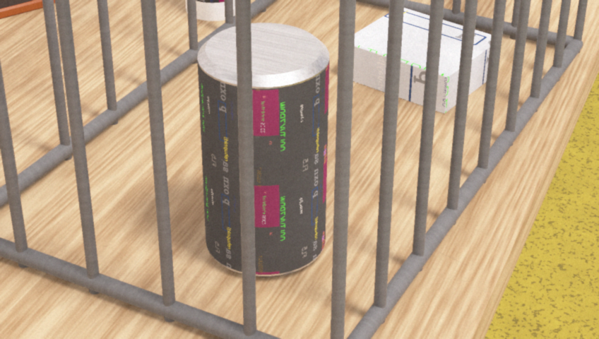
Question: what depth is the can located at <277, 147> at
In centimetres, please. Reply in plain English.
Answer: Around 56.9 cm.

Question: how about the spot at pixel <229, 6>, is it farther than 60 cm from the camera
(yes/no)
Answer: yes

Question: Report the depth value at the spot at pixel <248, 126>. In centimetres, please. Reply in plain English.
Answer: Looks like 49.8 cm.

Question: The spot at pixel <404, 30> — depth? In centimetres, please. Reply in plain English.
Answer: Maybe 80.7 cm.

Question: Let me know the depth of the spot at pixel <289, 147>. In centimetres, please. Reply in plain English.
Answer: 57.1 cm.

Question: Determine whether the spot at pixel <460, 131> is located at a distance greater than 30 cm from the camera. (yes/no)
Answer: yes

